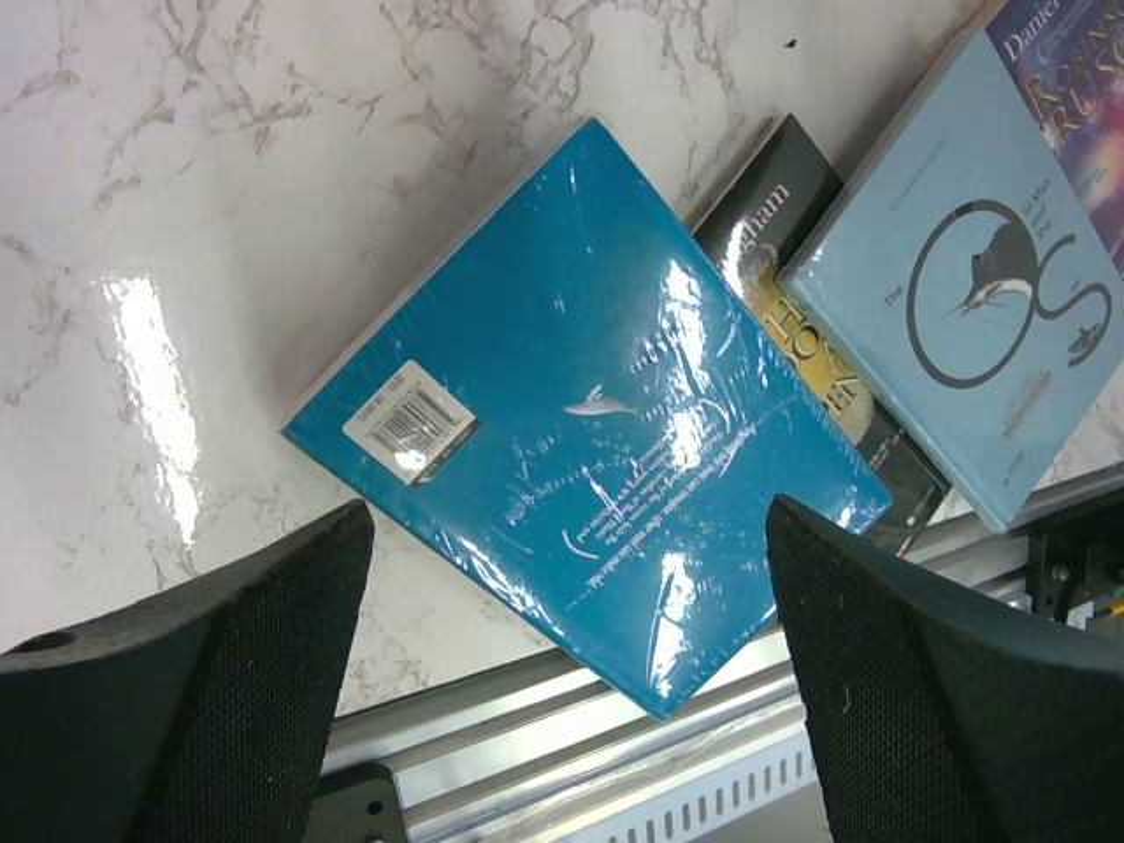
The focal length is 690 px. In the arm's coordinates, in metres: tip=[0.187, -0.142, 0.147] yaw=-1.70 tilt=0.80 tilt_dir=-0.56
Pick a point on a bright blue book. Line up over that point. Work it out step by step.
Bright blue book: at (571, 411)
Going straight down, the gripper lands at: (450, 430)
Offset right in the picture ≈ 0.045 m
Offset up in the picture ≈ 0.005 m
Picture right, in the arm's axes = (cos(yaw), sin(yaw)) = (cos(-1.70), sin(-1.70)) = (-0.129, -0.992)
Picture up, in the arm's axes = (-sin(yaw), cos(yaw)) = (0.992, -0.129)
Move = offset right * picture right + offset up * picture up = 0.045 * (-0.129, -0.992) + 0.005 * (0.992, -0.129) = (-0.001, -0.045) m
New position = tip + move = (0.187, -0.142) + (-0.001, -0.045) = (0.186, -0.187) m
Length of the move = sqrt((-0.001)^2 + (-0.045)^2) = 0.045 m
Lined up before moving (within 0.02 m)? 0.045 >= 0.02, so no
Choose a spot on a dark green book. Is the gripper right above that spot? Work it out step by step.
Dark green book: at (778, 188)
Going straight down, the gripper lands at: (450, 430)
Offset right in the picture ≈ 0.149 m
Offset up in the picture ≈ 0.093 m
Picture right, in the arm's axes = (cos(yaw), sin(yaw)) = (cos(-1.70), sin(-1.70)) = (-0.129, -0.992)
Picture up, in the arm's axes = (-sin(yaw), cos(yaw)) = (0.992, -0.129)
Move = offset right * picture right + offset up * picture up = 0.149 * (-0.129, -0.992) + 0.093 * (0.992, -0.129) = (0.073, -0.160) m
New position = tip + move = (0.187, -0.142) + (0.073, -0.160) = (0.260, -0.302) m
Length of the move = sqrt(0.073^2 + (-0.160)^2) = 0.176 m
Lined up (within 0.02 m)? 0.176 >= 0.02, so no
